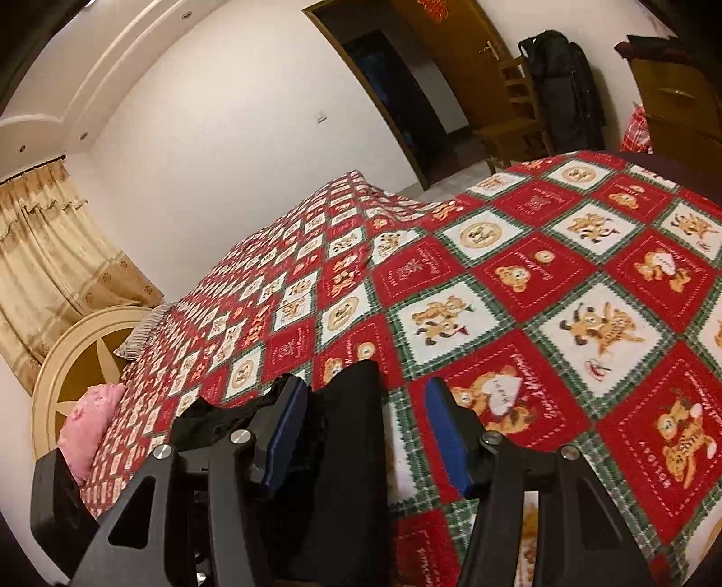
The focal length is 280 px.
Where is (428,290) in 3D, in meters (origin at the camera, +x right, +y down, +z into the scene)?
(0.064, -0.021, 0.271)

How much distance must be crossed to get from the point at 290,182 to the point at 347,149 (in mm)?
534

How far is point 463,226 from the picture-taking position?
0.32 meters

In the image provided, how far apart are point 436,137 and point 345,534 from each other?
4091 mm

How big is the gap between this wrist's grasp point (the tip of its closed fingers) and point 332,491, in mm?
74

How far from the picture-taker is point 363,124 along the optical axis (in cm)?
190.2

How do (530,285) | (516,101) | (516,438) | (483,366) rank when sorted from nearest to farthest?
(516,438), (483,366), (530,285), (516,101)

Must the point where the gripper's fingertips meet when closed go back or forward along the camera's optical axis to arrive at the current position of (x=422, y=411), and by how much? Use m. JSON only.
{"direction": "forward", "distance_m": 0.048}

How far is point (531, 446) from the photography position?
0.396 ft

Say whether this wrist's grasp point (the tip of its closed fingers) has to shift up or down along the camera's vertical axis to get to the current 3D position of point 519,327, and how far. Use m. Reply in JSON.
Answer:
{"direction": "up", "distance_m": 0.024}

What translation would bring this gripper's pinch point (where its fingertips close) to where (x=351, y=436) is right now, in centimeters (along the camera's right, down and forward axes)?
(-0.9, 4.5, 3.8)

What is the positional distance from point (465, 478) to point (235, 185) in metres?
2.43

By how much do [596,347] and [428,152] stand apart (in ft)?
11.78

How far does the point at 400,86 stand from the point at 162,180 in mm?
3039

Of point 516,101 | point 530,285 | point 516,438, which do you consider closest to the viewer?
point 516,438

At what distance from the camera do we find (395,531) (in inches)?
4.76

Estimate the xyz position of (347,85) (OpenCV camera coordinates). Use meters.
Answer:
(-0.130, -1.815, 1.691)

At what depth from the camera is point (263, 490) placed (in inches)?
2.43

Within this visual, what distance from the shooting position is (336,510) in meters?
0.13

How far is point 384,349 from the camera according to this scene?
0.784 ft

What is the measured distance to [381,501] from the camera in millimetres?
129

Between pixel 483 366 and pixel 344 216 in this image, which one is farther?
pixel 344 216

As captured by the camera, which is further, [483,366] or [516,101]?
[516,101]

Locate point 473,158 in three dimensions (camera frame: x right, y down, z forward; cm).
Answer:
(112.8, -156.8, 238.4)

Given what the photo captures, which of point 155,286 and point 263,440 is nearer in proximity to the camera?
point 263,440

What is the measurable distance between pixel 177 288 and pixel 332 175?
1742 mm

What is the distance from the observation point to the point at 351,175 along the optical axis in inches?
46.69
